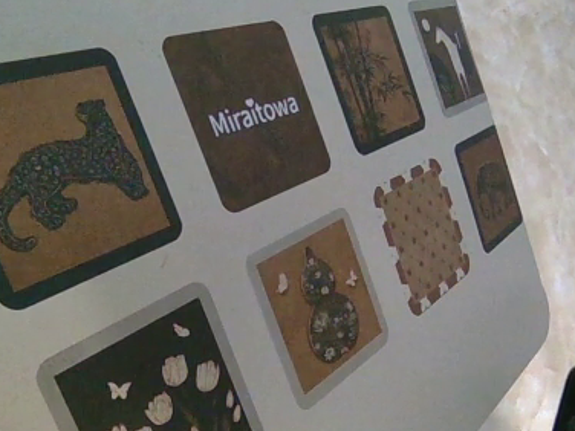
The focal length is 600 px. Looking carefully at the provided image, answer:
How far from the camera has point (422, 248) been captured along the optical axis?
18.1cm

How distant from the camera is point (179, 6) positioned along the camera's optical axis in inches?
5.21

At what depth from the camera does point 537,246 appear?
447 mm

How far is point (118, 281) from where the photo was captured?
4.28 inches

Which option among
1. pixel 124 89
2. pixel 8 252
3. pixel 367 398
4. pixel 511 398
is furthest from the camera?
pixel 511 398

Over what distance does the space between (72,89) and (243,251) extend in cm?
4.7

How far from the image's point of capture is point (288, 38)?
0.155 meters

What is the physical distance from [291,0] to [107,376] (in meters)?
0.105

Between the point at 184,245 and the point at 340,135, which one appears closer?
the point at 184,245

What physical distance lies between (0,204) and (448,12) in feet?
0.569

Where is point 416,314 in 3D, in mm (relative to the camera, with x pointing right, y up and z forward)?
(37, -28, 172)

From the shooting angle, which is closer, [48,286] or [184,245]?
[48,286]

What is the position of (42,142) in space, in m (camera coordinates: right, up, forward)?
(-0.042, 0.012, 0.104)

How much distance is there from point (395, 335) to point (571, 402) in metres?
0.085

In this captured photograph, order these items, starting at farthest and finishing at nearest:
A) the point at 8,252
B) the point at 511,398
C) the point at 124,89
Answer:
1. the point at 511,398
2. the point at 124,89
3. the point at 8,252

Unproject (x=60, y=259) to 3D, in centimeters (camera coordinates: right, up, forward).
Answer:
(-3.9, -0.7, 10.2)

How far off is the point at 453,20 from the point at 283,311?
0.136m

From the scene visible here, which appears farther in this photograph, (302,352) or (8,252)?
(302,352)

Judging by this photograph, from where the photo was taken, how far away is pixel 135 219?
0.374 feet

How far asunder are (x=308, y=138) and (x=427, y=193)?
52mm

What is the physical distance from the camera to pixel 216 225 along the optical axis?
5.01 inches

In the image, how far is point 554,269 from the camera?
0.461 meters

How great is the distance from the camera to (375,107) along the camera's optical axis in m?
0.176
